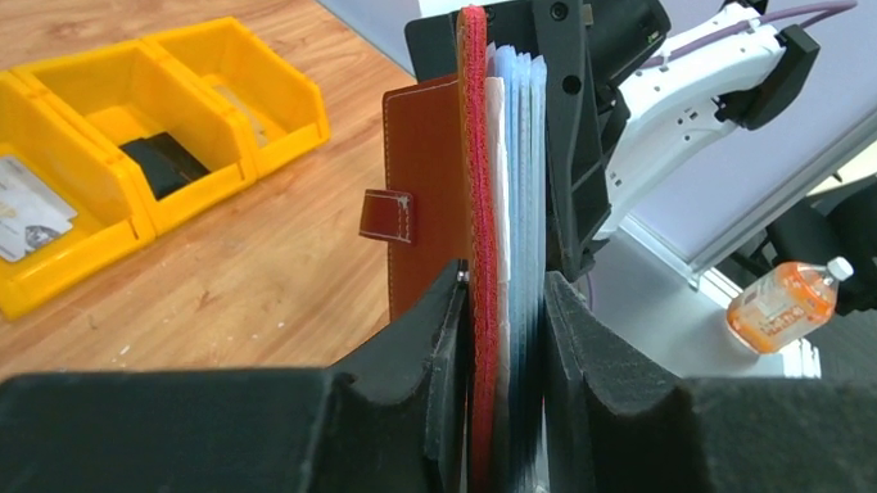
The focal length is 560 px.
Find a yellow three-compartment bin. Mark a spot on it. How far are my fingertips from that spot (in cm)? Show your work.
Where the fingertips would meet: at (510, 272), depth ≈ 14.9 cm
Yellow three-compartment bin: at (191, 82), depth ≈ 56.2 cm
Ahead = object depth - fingertip depth = 56.2 - 14.9 = 41.3 cm
Right of the fingertips ≈ -32.8 cm
Down from the fingertips ≈ -14.2 cm
Distance = sqrt(ahead^2 + right^2 + down^2) = sqrt(41.3^2 + (-32.8)^2 + (-14.2)^2) = 54.6 cm
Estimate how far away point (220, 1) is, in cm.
78.6
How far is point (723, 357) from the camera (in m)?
0.865
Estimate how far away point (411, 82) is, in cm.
90.3
